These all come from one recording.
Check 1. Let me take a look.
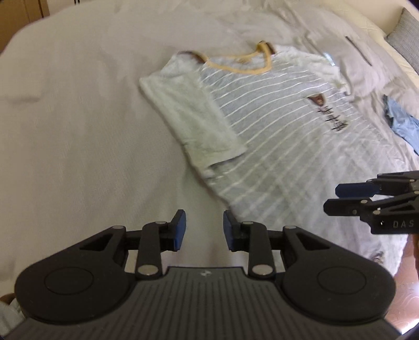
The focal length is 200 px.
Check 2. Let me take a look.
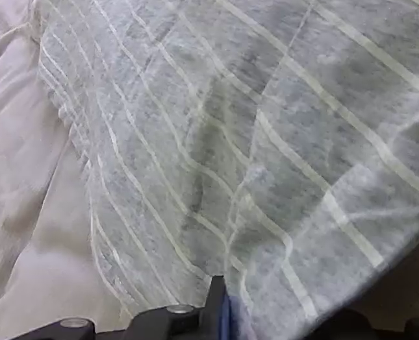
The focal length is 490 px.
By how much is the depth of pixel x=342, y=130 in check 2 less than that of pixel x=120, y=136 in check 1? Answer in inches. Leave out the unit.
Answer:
5.7
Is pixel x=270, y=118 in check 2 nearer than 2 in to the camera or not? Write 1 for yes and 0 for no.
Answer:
0
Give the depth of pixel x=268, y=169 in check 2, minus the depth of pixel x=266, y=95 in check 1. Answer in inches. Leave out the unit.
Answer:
-9.1
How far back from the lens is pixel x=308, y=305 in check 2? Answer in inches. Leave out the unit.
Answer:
3.6
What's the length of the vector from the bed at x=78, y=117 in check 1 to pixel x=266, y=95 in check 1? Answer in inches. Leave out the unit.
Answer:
13.4
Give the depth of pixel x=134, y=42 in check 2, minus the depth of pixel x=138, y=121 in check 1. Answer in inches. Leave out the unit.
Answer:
-1.9
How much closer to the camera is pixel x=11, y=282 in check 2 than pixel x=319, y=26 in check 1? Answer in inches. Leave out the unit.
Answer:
8.0
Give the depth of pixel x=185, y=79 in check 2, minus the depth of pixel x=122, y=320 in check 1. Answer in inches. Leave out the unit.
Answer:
5.3
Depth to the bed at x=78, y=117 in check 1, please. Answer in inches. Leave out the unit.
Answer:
9.8
